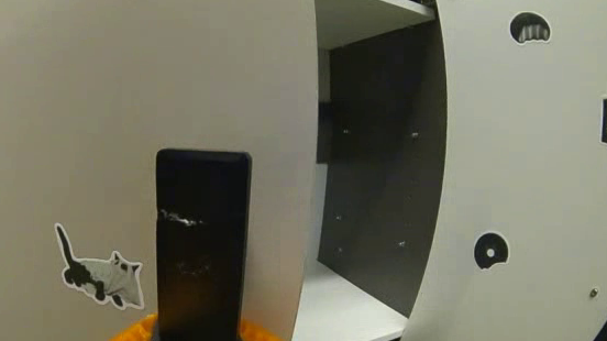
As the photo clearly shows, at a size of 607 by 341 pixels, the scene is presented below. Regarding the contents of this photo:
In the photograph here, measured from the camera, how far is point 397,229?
0.436 m

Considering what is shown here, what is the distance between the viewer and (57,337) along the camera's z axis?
128 mm

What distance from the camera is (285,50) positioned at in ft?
0.413

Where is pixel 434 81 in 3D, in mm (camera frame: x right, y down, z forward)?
(152, -106, 363)

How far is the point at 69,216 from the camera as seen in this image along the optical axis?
11.9 centimetres

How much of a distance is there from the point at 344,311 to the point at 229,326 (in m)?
0.338

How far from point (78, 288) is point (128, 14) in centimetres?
13.8

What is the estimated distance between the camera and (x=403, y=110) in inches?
16.61

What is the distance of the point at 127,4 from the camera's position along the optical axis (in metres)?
0.112

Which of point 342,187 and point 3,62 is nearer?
point 3,62

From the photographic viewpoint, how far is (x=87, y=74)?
113 millimetres

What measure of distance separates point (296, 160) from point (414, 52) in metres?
0.329

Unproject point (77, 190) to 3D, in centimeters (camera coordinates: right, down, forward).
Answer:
(-8.9, 1.0, 11.8)

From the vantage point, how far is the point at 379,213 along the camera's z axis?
470 millimetres

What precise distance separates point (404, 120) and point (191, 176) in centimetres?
36.5

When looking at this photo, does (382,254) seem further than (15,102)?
Yes

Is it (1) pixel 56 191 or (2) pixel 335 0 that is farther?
(2) pixel 335 0

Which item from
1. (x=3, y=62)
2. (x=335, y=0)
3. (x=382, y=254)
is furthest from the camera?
(x=382, y=254)

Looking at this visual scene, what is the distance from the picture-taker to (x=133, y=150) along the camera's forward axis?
12.2cm

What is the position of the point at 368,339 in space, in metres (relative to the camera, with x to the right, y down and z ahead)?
(0.083, 0.197, 0.332)

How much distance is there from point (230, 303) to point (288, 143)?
6.8 cm

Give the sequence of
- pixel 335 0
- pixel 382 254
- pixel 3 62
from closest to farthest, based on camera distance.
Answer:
pixel 3 62 < pixel 335 0 < pixel 382 254

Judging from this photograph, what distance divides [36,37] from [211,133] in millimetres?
89
